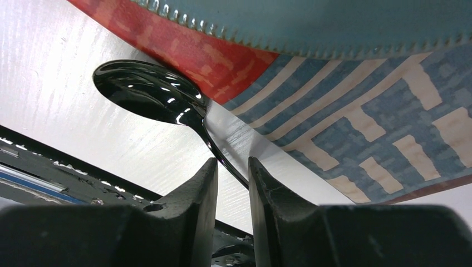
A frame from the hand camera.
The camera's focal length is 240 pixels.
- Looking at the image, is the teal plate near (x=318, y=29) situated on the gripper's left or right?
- Right
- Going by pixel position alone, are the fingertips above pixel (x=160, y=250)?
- Yes
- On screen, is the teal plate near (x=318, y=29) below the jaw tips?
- No
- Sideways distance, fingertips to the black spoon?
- Left 33 millimeters
